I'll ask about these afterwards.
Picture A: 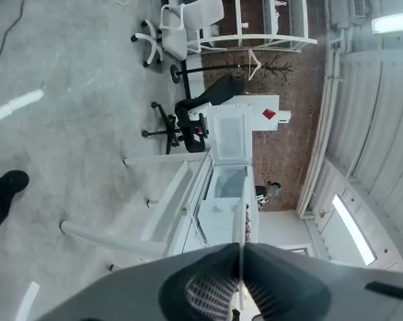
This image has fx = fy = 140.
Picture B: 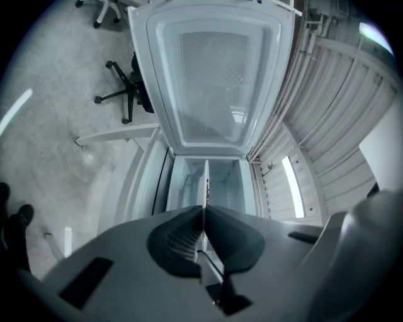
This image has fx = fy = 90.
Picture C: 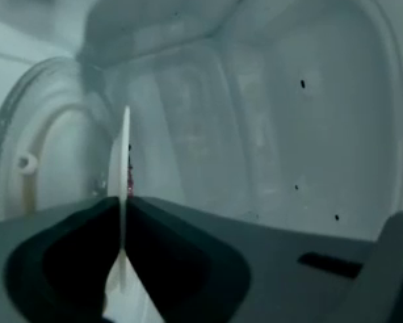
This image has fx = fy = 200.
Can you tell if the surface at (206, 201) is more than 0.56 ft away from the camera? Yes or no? Yes
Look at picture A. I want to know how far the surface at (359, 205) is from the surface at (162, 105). ~9.5 ft
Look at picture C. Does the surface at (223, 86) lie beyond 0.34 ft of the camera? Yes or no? Yes
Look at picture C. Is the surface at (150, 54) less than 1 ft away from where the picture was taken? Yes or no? Yes
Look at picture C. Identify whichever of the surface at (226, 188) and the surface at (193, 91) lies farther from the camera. That would be the surface at (226, 188).
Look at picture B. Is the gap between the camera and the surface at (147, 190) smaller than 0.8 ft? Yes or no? Yes
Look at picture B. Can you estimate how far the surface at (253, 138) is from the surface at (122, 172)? Around 1.4 ft.
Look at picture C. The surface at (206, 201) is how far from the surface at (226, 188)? Around 0.1 ft, point to point.
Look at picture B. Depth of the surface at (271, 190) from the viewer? The surface at (271, 190) sits about 7.0 ft away.
